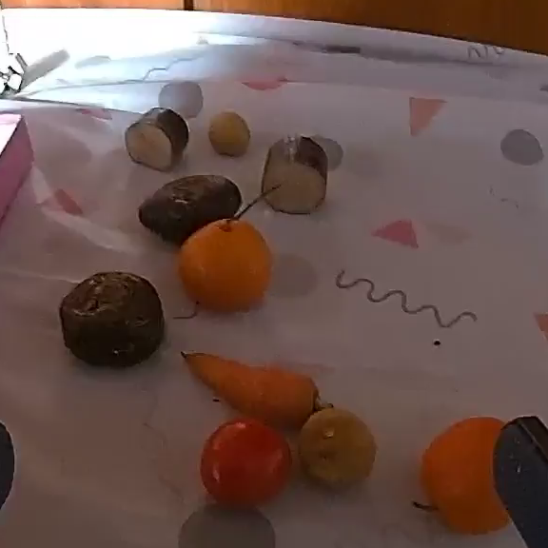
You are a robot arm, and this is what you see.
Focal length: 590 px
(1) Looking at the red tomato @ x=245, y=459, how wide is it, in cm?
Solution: 2.9 centimetres
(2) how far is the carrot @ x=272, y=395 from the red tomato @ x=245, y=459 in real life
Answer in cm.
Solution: 3.4 centimetres
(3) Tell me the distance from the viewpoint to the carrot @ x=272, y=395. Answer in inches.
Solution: 8.0 inches
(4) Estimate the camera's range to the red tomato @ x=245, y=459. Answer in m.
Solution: 0.174 metres
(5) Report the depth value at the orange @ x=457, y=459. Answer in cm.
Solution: 16.5 centimetres
